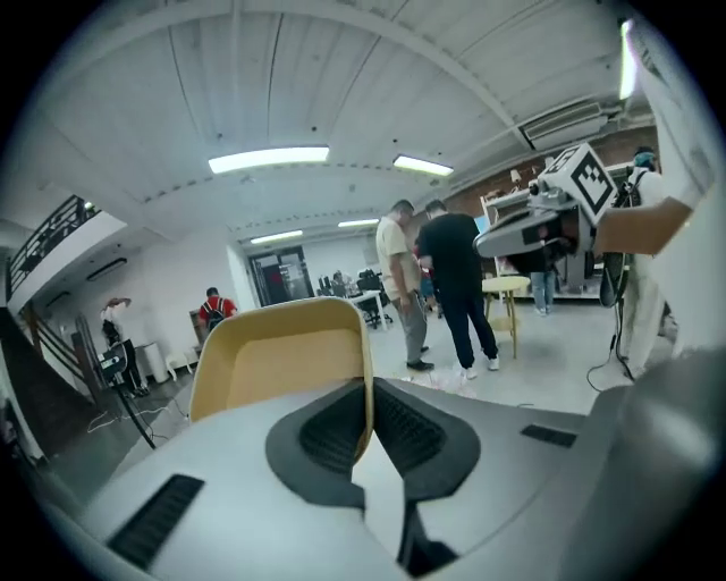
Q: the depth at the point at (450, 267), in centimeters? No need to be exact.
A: 122 cm
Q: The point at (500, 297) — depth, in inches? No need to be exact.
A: 109 in
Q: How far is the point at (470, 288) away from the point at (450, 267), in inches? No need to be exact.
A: 9 in
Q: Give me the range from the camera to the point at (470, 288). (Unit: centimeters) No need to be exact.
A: 122 cm
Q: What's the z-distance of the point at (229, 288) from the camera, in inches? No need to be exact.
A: 109 in
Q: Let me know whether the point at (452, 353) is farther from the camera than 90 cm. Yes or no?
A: Yes
